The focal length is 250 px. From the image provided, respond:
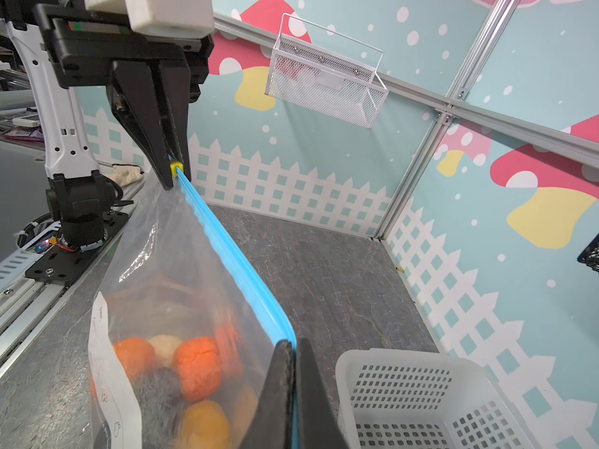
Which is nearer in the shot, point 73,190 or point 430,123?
point 73,190

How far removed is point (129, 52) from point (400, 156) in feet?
2.48

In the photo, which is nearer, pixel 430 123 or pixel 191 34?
pixel 191 34

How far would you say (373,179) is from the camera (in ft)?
2.65

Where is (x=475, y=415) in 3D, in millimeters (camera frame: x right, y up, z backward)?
(266, -272, -398)

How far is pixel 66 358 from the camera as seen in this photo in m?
0.34

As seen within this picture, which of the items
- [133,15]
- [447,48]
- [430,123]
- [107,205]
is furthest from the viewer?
[430,123]

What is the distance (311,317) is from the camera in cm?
52.1

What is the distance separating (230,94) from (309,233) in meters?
0.42

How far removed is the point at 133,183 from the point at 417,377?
0.77 m

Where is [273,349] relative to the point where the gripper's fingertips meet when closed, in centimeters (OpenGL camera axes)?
(-0.7, 0.2, -0.3)

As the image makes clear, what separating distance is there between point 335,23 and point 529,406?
79.6 cm

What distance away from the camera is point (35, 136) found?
2.252ft

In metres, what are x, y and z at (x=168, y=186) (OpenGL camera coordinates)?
(-0.099, 0.027, -0.187)

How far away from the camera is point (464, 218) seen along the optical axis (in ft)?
2.00

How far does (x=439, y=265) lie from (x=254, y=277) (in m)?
0.66

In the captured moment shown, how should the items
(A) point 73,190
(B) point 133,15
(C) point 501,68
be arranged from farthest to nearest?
(C) point 501,68 > (A) point 73,190 > (B) point 133,15

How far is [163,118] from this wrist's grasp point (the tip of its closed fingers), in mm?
175

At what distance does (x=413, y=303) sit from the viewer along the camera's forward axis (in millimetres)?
648

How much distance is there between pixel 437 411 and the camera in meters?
0.43

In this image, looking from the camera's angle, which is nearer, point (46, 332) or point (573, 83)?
point (46, 332)

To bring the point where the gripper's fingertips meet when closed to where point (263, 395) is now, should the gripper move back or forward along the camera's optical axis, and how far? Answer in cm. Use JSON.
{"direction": "back", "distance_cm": 2.5}

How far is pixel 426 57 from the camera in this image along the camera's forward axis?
2.091 ft

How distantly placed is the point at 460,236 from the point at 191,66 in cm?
64.6

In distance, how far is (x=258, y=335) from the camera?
0.367 ft

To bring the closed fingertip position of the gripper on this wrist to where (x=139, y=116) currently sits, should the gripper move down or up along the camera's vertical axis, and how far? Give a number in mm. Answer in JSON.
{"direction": "up", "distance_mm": 115}

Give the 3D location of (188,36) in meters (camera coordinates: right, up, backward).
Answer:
(-0.058, 0.092, -0.126)
